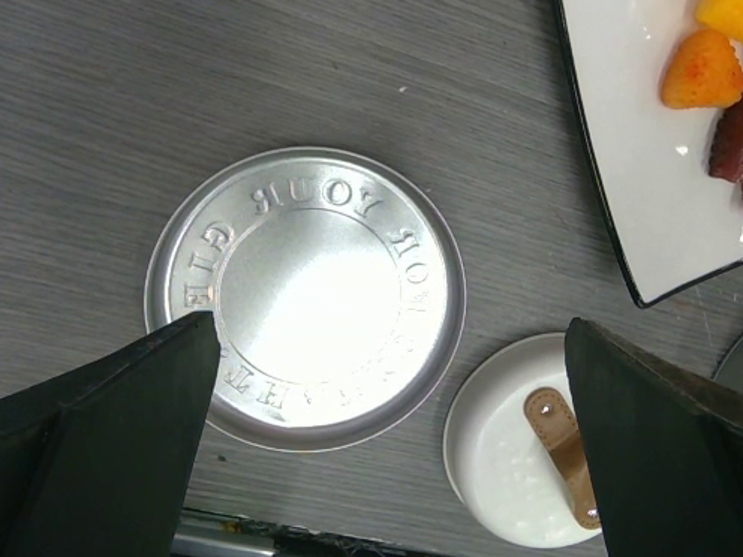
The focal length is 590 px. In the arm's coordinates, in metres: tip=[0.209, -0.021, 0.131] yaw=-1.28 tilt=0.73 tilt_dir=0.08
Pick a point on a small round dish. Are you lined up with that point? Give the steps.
Small round dish: at (504, 475)
Spot straight below the gripper: (344, 253)
Gap right in the image ≈ 0.072 m
Gap up in the image ≈ -0.103 m
Image right, in the arm's axes = (cos(yaw), sin(yaw)) = (cos(-1.28), sin(-1.28)) = (0.287, -0.958)
Image up, in the arm's axes = (-sin(yaw), cos(yaw)) = (0.958, 0.287)
Move = gap right × image right + gap up × image up = 0.072 × (0.287, -0.958) + (-0.103) × (0.958, 0.287) = (-0.078, -0.099) m
Goal = tip + move = (0.209, -0.021) + (-0.078, -0.099) = (0.131, -0.120) m
Distance to move = √((-0.078)² + (-0.099)²) = 0.126 m
Lined up (within 0.02 m)? 0.126 ≥ 0.02, so no
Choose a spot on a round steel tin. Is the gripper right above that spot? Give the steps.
Round steel tin: at (324, 264)
Spot straight below the gripper: (344, 253)
Gap right in the image ≈ -0.009 m
Gap up in the image ≈ -0.005 m
Image right, in the arm's axes = (cos(yaw), sin(yaw)) = (cos(-1.28), sin(-1.28)) = (0.287, -0.958)
Image up, in the arm's axes = (-sin(yaw), cos(yaw)) = (0.958, 0.287)
Move = gap right × image right + gap up × image up = -0.009 × (0.287, -0.958) + (-0.005) × (0.958, 0.287) = (-0.007, 0.007) m
Goal = tip + move = (0.209, -0.021) + (-0.007, 0.007) = (0.202, -0.014) m
Distance to move = √((-0.007)² + 0.007²) = 0.010 m
Lined up (within 0.02 m)? 0.010 < 0.02, so yes
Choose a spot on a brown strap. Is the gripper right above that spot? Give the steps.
Brown strap: at (550, 415)
Spot straight below the gripper: (344, 253)
Gap right in the image ≈ 0.092 m
Gap up in the image ≈ -0.073 m
Image right, in the arm's axes = (cos(yaw), sin(yaw)) = (cos(-1.28), sin(-1.28)) = (0.287, -0.958)
Image up, in the arm's axes = (-sin(yaw), cos(yaw)) = (0.958, 0.287)
Move = gap right × image right + gap up × image up = 0.092 × (0.287, -0.958) + (-0.073) × (0.958, 0.287) = (-0.044, -0.109) m
Goal = tip + move = (0.209, -0.021) + (-0.044, -0.109) = (0.165, -0.130) m
Distance to move = √((-0.044)² + (-0.109)²) = 0.118 m
Lined up (within 0.02 m)? 0.118 ≥ 0.02, so no
